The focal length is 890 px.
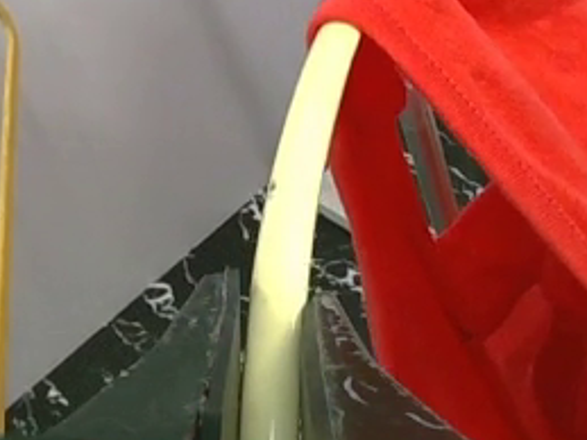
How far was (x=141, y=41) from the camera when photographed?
2.422 feet

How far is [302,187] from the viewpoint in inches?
5.46

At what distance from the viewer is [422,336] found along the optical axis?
206 mm

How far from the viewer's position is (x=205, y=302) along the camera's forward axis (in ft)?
0.431

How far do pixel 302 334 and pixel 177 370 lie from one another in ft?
0.083

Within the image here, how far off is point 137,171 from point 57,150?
3.51 inches

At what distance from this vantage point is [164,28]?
747mm

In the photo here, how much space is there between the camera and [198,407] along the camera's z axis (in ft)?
0.299

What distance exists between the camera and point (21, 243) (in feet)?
2.466

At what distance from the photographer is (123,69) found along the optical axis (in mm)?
739

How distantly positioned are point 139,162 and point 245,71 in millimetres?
134

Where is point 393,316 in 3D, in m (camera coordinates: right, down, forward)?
(0.023, 0.022, 0.203)

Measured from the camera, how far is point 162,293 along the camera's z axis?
87.1 cm

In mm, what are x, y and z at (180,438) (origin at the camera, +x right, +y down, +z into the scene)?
(-10, 20, 81)

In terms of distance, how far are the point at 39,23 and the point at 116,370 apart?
331mm

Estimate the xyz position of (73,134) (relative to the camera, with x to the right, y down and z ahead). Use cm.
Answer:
(-18.4, -7.1, 73.6)
